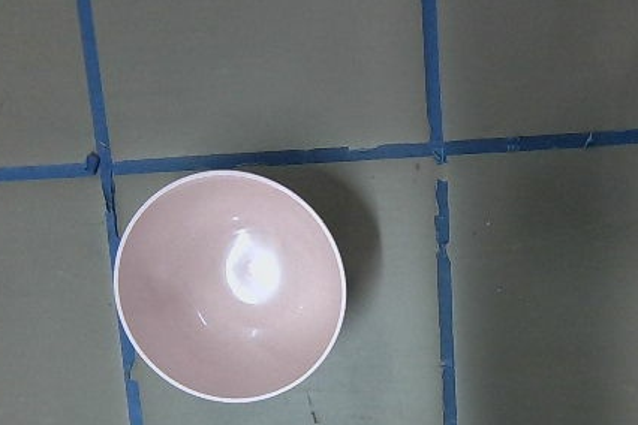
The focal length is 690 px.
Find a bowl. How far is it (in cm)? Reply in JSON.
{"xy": [231, 283], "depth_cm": 50.4}
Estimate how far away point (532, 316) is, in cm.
50.2
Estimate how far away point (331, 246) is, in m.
0.434
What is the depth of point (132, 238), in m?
0.444
